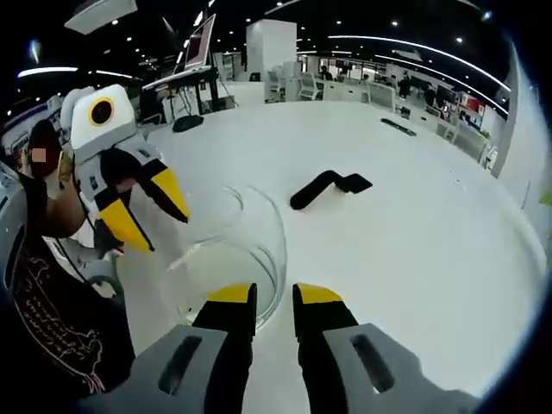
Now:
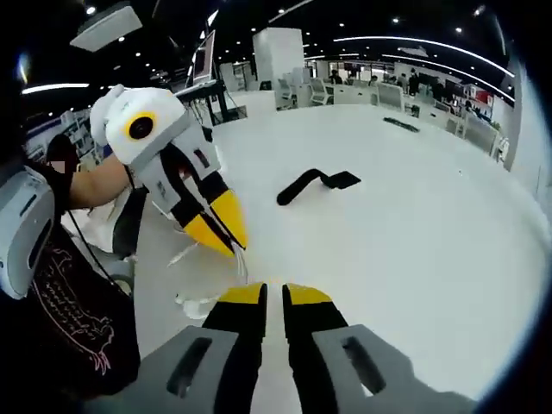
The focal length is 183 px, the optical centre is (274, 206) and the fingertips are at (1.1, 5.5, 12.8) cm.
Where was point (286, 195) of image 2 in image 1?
[301, 199]
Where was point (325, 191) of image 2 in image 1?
[338, 194]
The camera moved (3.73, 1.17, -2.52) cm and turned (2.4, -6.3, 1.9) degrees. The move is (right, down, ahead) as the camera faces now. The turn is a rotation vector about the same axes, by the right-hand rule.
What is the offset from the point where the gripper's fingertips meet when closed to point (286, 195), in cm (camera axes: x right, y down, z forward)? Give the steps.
Same point in image 1: (301, 199)
Lens distortion: small
With the camera's turn undone = (301, 199) rotated by (-2.4, 6.3, -1.9) degrees = (322, 205)
Parallax in x = 322 − 286 = 36 px
Pixels from centre = 322 − 274 = 48 px
Depth = (focal length × move right − pixels from centre × move ahead) / parallax = (183 × 3.73 − 48 × (-2.52)) / 36 = (682.59 − (-120.96)) / 36 = 803.55 / 36 = 22.3 cm
Right of the camera = (x − centre x) × depth / focal length = (286 − 274) × 22.3 / 183 = 1.5 cm
Down from the camera = (y − centre y) × depth / focal length = (195 − 206) × 22.3 / 183 = -1.3 cm
Offset = (right, down, depth) − fingertips = (1.5, -1.3, 22.3) − (1.1, 5.5, 12.8) = (0.4, -6.8, 9.5) cm
Between the fingers? no
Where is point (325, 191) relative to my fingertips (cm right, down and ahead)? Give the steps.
Same point in image 1: (338, 194)
Lens distortion: small
With the camera's turn undone = (338, 194) rotated by (-2.4, 6.3, -1.9) degrees = (361, 199)
Parallax in x = 361 − 325 = 36 px
Pixels from centre = 361 − 274 = 87 px
Depth = (focal length × move right − pixels from centre × move ahead) / parallax = (183 × 3.73 − 87 × (-2.52)) / 36 = (682.59 − (-219.24)) / 36 = 901.83 / 36 = 25.1 cm
Right of the camera ≈ 7.2 cm
Down from the camera ≈ -2.1 cm
Offset = (right, down, depth) − fingertips = (7.2, -2.1, 25.1) − (1.1, 5.5, 12.8) = (6.1, -7.6, 12.3) cm
Between the fingers? no
